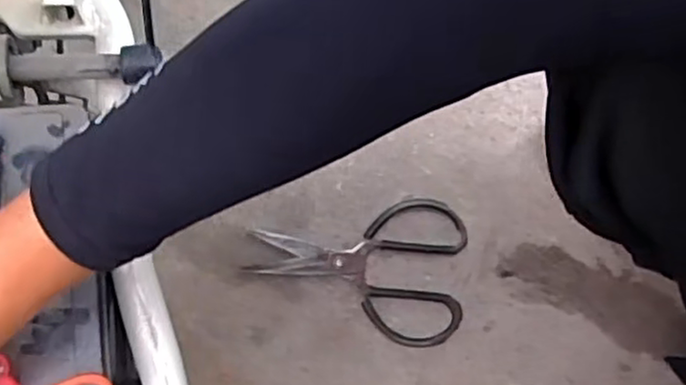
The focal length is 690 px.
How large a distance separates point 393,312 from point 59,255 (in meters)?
0.440

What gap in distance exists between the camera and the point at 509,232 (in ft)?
2.246

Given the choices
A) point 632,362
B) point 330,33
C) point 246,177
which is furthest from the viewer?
point 632,362

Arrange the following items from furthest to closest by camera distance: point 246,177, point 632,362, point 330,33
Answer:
point 632,362
point 246,177
point 330,33

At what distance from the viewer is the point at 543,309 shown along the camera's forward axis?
667 millimetres

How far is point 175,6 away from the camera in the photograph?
71.7 cm

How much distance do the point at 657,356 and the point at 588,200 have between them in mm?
366

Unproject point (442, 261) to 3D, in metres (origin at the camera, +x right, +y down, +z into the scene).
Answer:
(0.099, 0.069, 0.680)

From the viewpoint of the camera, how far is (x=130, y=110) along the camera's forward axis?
0.281m

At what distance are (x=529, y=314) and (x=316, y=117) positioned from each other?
45.4 centimetres

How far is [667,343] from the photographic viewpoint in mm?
655

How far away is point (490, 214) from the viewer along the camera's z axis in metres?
0.689

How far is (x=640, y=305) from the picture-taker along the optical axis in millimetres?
659

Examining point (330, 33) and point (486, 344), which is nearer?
point (330, 33)

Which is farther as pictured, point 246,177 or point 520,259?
point 520,259

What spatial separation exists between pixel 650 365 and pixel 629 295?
2.70 inches

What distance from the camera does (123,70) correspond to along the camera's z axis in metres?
0.429

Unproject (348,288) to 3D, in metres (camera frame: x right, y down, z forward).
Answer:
(0.005, 0.095, 0.672)

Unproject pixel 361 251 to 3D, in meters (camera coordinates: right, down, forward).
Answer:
(0.018, 0.059, 0.678)

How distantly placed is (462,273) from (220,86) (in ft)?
1.497

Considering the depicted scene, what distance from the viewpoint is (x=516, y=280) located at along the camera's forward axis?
0.673 m

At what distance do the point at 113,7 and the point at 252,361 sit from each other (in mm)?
362

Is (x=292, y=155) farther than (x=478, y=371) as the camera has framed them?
No
